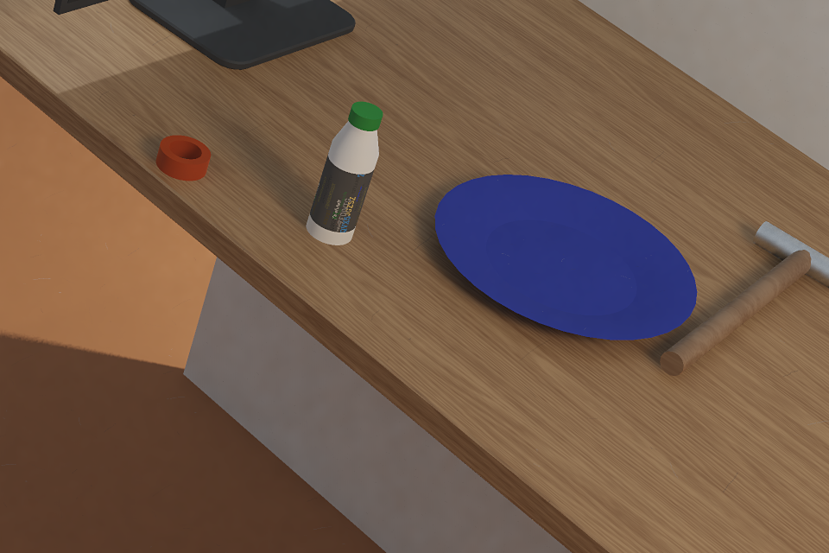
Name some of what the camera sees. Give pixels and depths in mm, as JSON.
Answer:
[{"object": "bottle", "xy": [346, 176], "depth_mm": 2073}, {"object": "hammer", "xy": [750, 297], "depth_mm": 2204}]

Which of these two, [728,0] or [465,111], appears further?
[728,0]

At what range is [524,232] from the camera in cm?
222.5

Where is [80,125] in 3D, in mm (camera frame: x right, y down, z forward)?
(-326, -147, 2181)

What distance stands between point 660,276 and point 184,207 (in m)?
0.48

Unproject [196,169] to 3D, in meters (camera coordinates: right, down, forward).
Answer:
(-0.208, -0.102, 2.131)

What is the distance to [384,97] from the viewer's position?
2.38m

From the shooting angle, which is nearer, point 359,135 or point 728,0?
point 359,135

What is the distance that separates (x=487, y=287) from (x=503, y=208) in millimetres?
161

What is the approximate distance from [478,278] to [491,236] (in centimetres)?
10.1

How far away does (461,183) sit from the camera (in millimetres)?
2275

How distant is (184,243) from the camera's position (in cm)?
366.8

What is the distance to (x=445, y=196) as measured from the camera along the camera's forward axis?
2.21 metres

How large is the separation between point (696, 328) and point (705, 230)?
22.8 cm

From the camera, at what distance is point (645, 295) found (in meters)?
2.19

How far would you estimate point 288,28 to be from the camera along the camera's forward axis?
2.42m

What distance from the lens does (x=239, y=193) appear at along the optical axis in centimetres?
214.3
